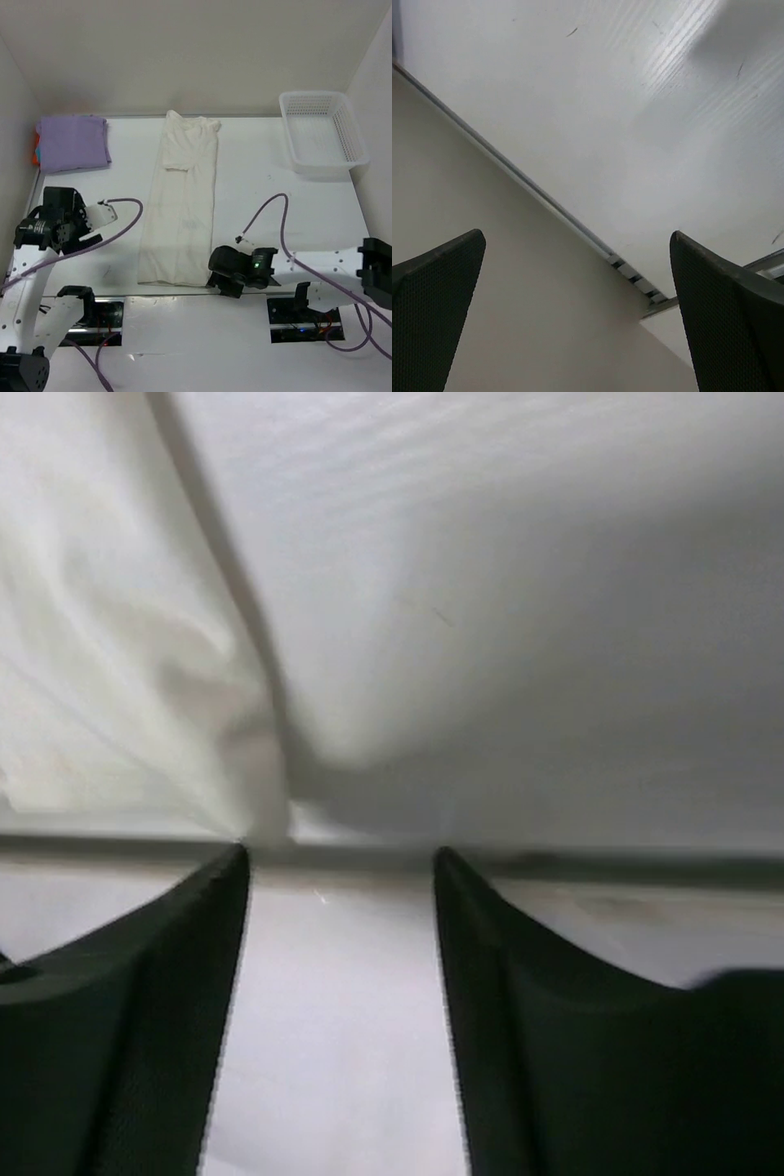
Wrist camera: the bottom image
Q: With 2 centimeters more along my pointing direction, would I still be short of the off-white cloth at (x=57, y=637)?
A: Yes.
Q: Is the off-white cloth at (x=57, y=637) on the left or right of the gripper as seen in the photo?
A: left
